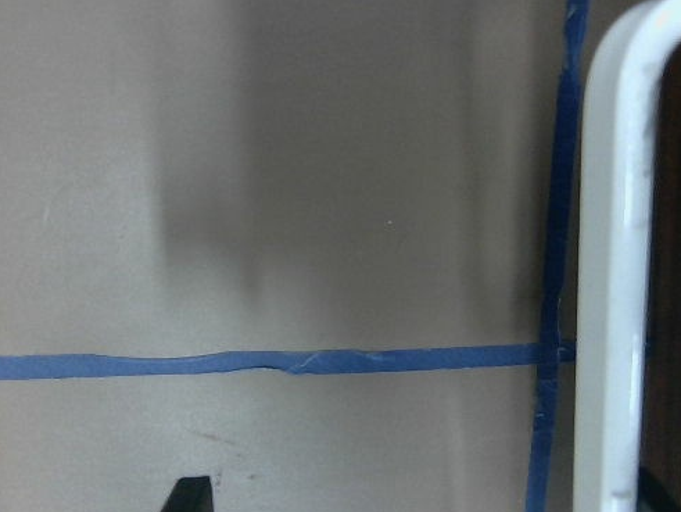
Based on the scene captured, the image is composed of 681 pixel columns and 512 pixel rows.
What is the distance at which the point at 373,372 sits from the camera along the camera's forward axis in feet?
0.93

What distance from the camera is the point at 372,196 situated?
0.27 meters

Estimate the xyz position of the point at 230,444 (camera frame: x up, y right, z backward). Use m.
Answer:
(-0.082, -0.047, -0.279)

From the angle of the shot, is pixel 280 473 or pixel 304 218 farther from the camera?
pixel 280 473

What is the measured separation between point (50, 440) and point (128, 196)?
10.7 centimetres

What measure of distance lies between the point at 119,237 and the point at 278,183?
6.6 cm

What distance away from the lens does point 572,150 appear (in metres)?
0.28

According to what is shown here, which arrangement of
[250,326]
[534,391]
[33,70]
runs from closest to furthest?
[33,70] → [250,326] → [534,391]

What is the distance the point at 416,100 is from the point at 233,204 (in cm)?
8.5

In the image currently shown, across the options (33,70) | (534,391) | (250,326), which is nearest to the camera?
(33,70)

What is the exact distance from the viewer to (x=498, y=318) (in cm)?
28.5

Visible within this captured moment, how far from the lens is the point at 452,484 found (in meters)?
0.30

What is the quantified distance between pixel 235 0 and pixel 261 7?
0.01 meters

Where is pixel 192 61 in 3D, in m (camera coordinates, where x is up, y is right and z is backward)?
(0.074, -0.057, -0.247)

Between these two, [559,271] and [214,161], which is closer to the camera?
[214,161]

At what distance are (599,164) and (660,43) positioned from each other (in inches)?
1.21

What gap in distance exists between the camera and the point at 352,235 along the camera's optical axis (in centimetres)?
26.9

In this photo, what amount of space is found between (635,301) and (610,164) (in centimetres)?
3.3

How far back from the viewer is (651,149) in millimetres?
150

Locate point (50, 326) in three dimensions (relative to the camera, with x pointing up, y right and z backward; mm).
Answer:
(-28, -115, -258)

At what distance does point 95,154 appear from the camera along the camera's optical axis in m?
0.25

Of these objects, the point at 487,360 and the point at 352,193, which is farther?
the point at 487,360

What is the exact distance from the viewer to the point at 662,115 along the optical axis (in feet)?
0.78
